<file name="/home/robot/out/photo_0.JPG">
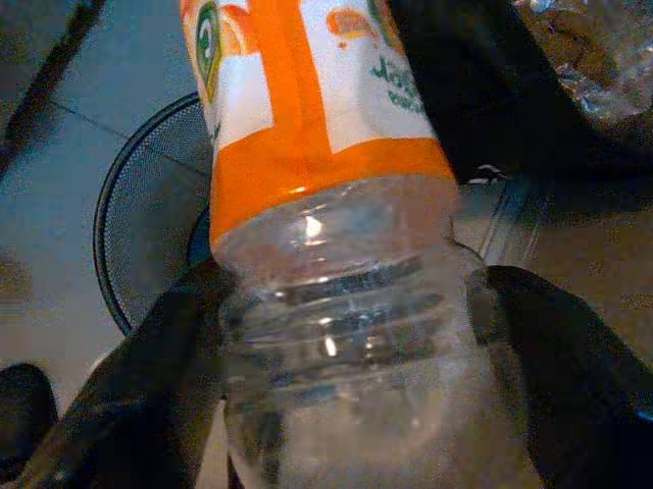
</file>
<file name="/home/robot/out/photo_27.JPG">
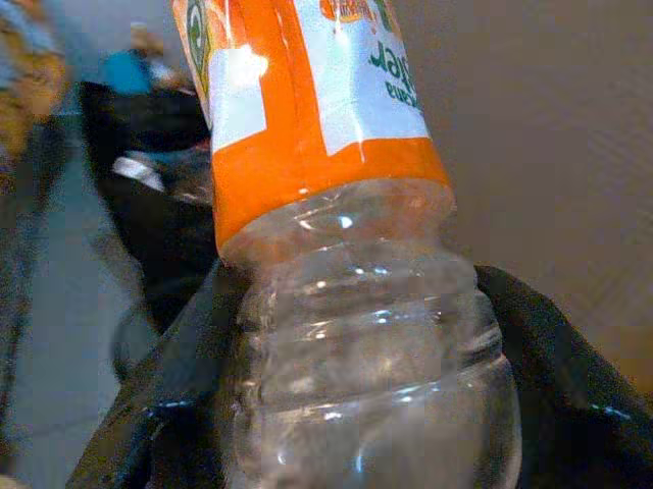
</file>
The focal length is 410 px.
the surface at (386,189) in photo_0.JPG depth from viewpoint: 0.076m
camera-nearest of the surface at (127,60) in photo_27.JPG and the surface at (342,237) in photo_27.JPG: the surface at (342,237) in photo_27.JPG
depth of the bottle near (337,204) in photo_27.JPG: 0.072m
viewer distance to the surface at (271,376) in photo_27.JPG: 0.071m
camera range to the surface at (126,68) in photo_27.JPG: 1.033m
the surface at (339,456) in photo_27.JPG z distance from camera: 0.065m
